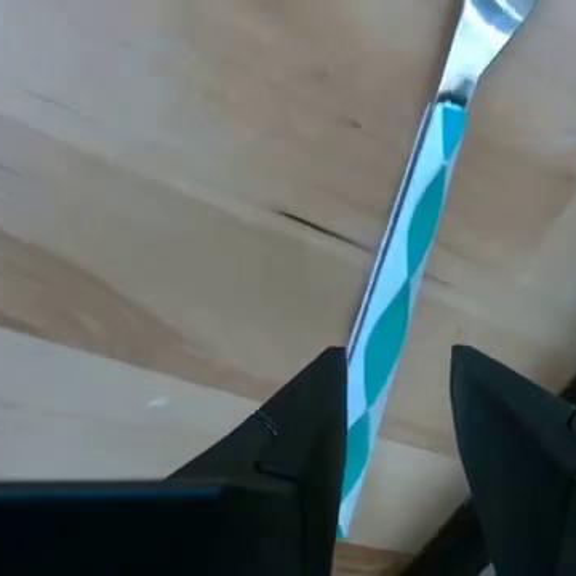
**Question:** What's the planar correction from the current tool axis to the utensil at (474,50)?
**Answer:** Right 1.0 centimeters; up 6.2 centimeters.

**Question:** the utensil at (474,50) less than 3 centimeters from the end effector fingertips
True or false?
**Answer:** False.

